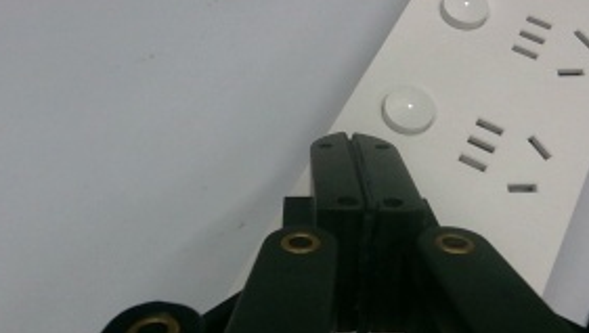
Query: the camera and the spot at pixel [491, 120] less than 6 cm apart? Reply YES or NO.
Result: NO.
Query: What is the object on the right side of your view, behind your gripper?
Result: A white power strip.
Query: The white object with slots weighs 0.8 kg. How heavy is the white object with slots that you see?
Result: 0.8 kg.
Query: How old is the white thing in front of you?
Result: Can't tell from the photo.
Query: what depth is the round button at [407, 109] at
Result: 13.1 cm.
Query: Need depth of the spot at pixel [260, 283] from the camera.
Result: 6.5 cm.
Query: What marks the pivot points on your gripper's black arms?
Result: They have brass-coloured rings around dark holes.
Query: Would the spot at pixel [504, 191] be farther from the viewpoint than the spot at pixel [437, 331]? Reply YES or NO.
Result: YES.
